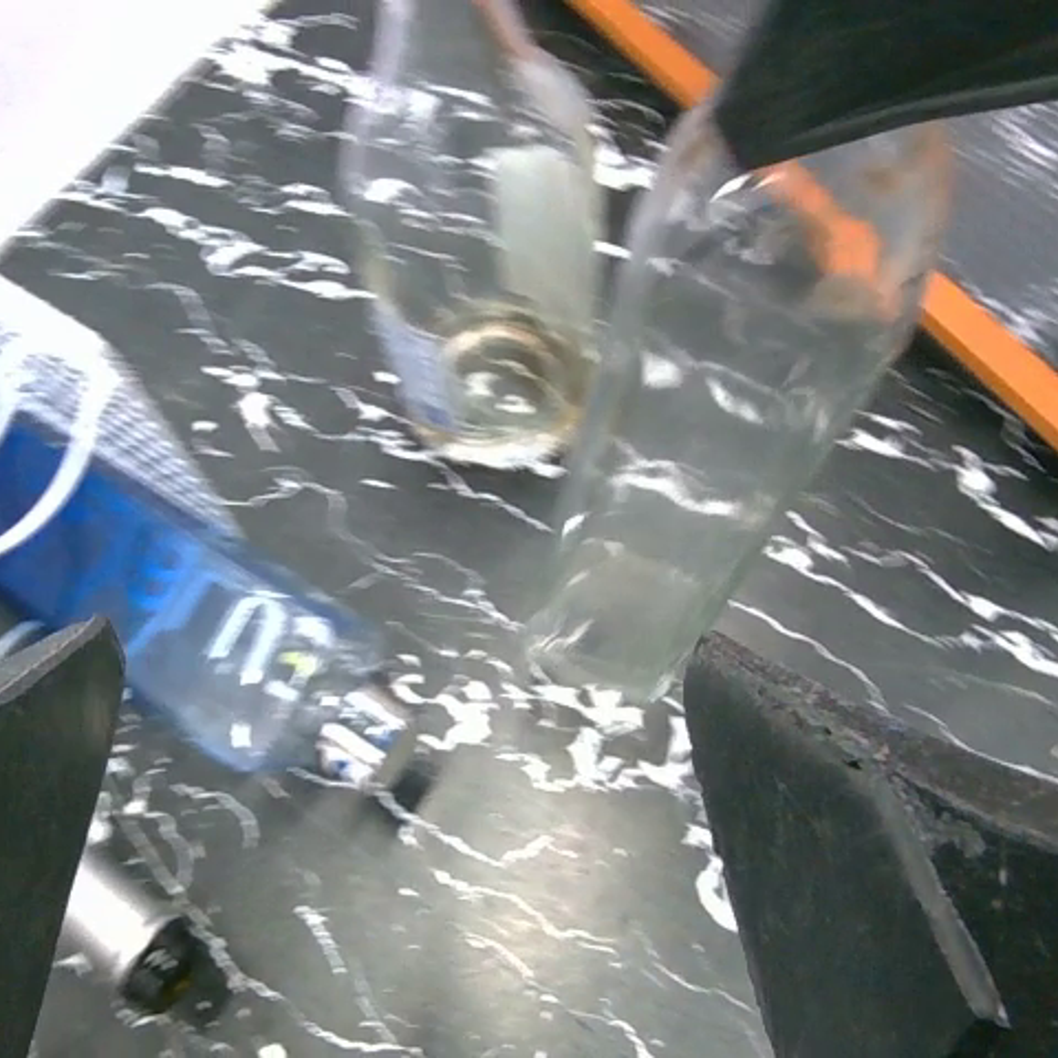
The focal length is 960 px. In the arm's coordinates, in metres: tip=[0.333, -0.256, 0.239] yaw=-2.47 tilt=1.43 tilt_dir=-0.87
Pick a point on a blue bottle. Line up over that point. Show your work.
Blue bottle: pixel (254, 660)
Going straight down, the gripper lands at: (501, 912)
Gap right in the image ≈ -0.076 m
Gap up in the image ≈ 0.073 m
Image right, in the arm's axes = (cos(yaw), sin(yaw)) = (cos(-2.47), sin(-2.47)) = (-0.783, -0.622)
Image up, in the arm's axes = (-sin(yaw), cos(yaw)) = (0.622, -0.783)
Move = gap right · image right + gap up · image up = -0.076 · (-0.783, -0.622) + 0.073 · (0.622, -0.783) = (0.105, -0.010) m
Goal = tip + move = (0.333, -0.256) + (0.105, -0.010) = (0.438, -0.266) m
Length of the move = √(0.105² + (-0.010)²) = 0.105 m
Lined up before the move (within 0.02 m)? 0.105 ≥ 0.02, so no
